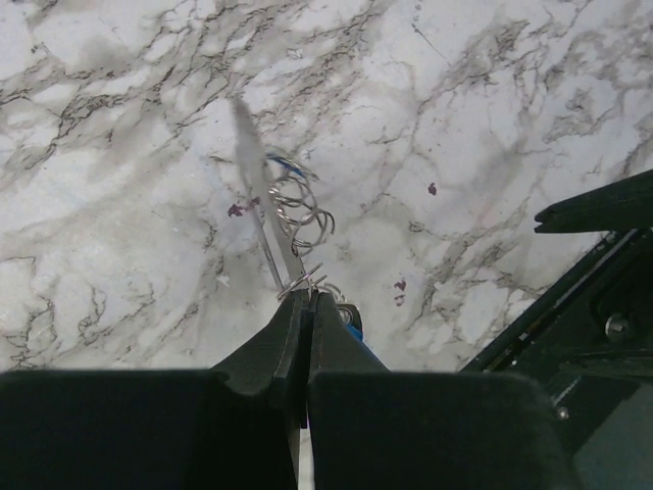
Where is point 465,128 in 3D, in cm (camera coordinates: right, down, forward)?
(10.9, -9.8, 32.0)

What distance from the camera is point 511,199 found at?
1.111 feet

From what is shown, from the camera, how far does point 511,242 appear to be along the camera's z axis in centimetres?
34.1

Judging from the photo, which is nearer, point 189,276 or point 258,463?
point 258,463

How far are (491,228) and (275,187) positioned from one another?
0.602ft

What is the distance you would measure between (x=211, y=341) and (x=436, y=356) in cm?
17.6

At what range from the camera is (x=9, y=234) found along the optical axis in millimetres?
225

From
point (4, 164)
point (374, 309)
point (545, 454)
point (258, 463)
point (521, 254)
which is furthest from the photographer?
point (521, 254)

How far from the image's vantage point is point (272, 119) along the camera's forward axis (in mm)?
270

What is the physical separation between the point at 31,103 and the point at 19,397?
10.20 inches

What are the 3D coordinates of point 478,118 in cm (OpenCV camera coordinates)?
(12.0, -10.6, 32.3)

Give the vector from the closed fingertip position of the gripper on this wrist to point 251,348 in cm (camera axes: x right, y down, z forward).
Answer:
(-1.1, 0.3, -5.9)

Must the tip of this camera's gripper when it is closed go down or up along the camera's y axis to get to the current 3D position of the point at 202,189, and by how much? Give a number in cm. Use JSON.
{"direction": "up", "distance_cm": 5.8}

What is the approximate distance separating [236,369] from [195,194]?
0.201 m

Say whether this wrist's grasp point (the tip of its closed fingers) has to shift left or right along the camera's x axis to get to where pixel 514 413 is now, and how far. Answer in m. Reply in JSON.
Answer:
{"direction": "right", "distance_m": 0.021}

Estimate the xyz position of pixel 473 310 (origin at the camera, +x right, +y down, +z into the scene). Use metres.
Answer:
(0.120, 0.051, 0.332)

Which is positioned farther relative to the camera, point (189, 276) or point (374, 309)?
point (374, 309)

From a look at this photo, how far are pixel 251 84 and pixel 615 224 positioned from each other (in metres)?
0.221

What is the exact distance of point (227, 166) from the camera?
0.262m

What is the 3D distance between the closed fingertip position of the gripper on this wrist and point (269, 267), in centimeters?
13.0

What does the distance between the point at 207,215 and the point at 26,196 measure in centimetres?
10.1

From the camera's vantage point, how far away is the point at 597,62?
1.189ft

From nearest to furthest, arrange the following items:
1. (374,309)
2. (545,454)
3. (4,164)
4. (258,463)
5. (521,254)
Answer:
(545,454)
(258,463)
(4,164)
(374,309)
(521,254)

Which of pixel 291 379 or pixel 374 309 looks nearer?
pixel 291 379

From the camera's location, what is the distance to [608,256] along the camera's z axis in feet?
1.259

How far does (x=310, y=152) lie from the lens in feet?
0.917

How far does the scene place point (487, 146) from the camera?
1.074 feet
